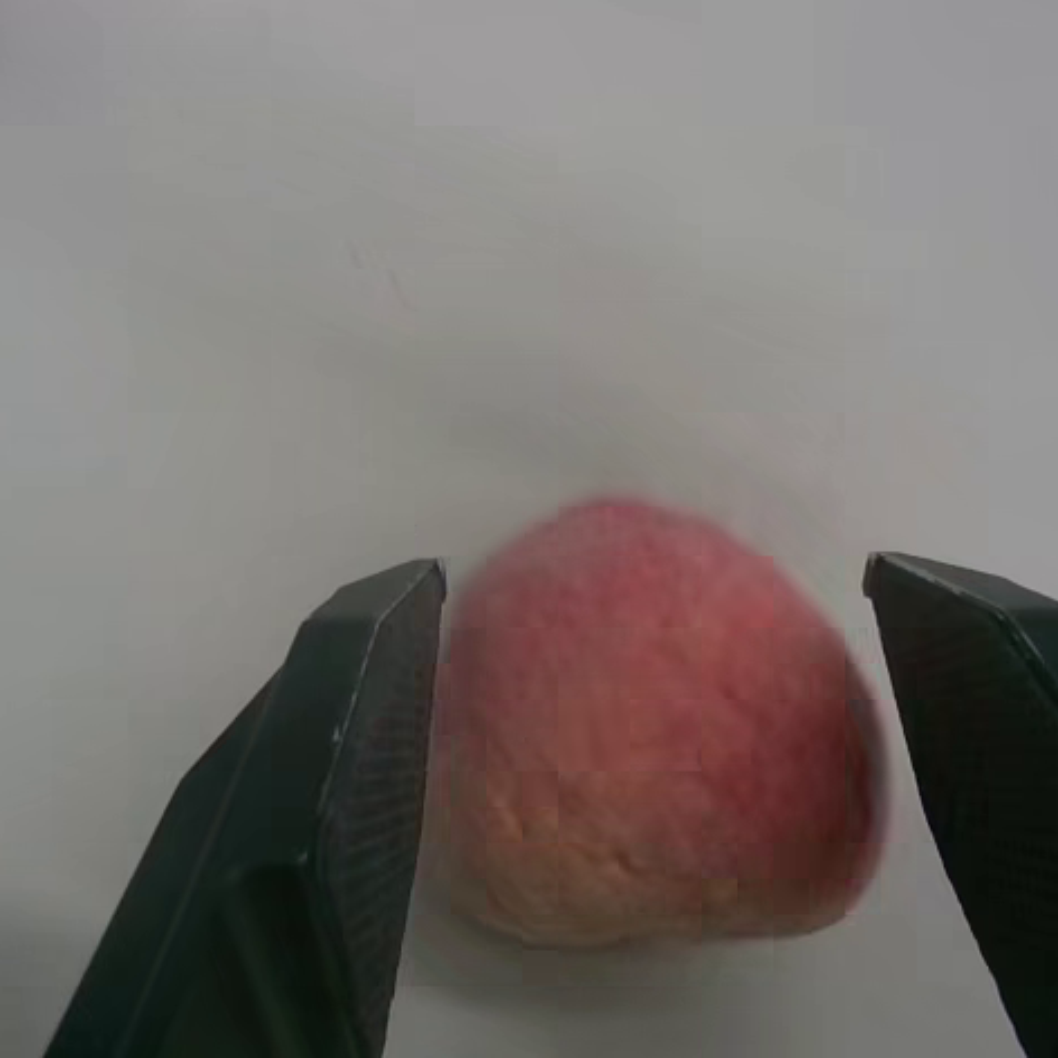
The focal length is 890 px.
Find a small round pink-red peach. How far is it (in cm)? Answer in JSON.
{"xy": [653, 722], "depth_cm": 8.5}
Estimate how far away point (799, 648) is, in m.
0.088
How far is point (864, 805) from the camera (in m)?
0.089
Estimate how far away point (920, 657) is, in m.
0.085
